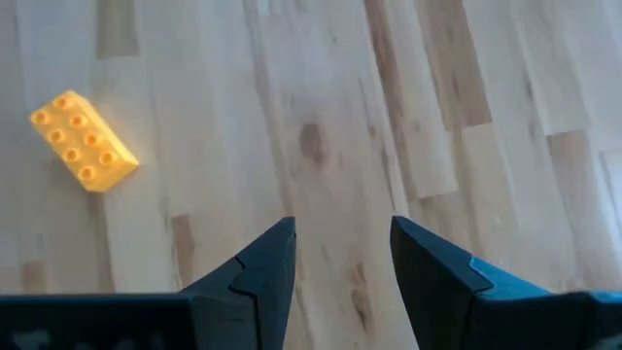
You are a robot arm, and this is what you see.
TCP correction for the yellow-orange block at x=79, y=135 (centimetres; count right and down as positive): (-16.9, -0.8)
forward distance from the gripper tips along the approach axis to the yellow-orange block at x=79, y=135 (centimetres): 10.7
